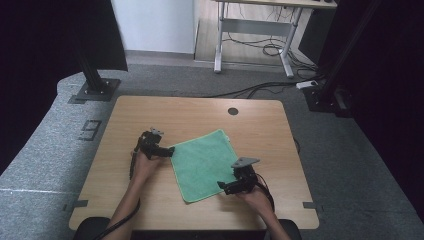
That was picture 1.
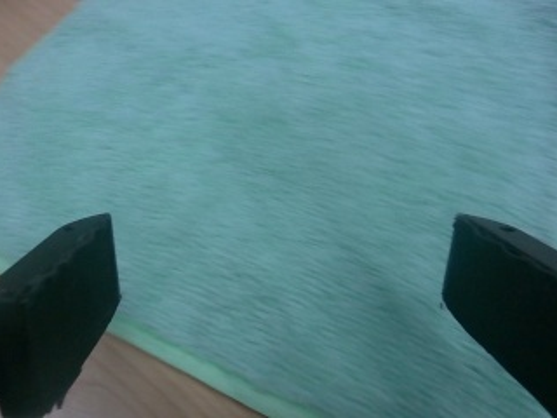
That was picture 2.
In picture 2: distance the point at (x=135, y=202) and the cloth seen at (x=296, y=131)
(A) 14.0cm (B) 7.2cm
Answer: (B) 7.2cm
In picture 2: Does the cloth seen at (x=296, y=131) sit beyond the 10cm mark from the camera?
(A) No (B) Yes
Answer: (B) Yes
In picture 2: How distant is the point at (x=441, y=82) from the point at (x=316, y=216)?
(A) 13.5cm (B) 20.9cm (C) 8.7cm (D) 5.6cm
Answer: (C) 8.7cm
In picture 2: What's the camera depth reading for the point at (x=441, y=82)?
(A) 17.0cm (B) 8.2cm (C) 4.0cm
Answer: (A) 17.0cm
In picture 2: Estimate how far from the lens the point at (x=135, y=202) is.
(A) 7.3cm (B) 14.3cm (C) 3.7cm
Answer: (B) 14.3cm
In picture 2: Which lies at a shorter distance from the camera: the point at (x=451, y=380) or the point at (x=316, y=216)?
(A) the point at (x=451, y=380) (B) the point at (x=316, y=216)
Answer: (A) the point at (x=451, y=380)
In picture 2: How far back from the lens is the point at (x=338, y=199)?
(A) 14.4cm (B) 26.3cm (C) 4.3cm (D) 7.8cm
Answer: (A) 14.4cm
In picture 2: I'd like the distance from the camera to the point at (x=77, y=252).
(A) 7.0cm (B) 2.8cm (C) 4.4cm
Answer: (A) 7.0cm
